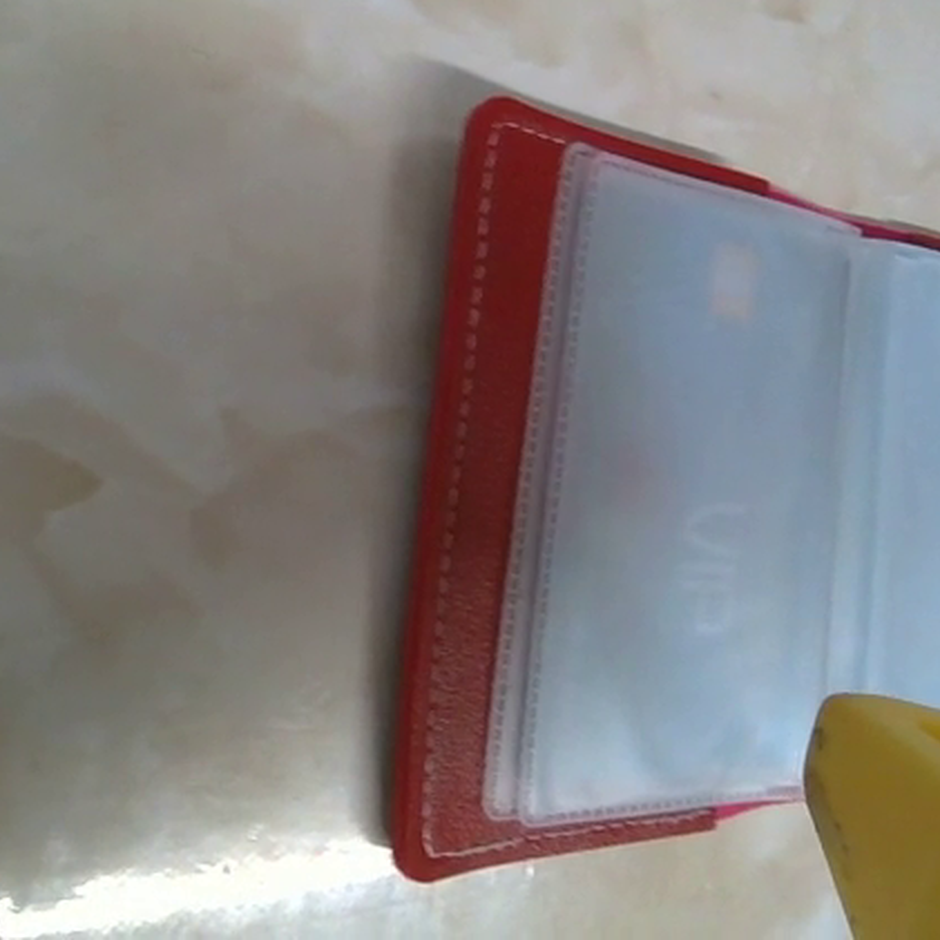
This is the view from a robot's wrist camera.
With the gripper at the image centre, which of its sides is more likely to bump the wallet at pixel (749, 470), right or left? right
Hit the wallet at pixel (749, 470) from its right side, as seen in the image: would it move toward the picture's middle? yes
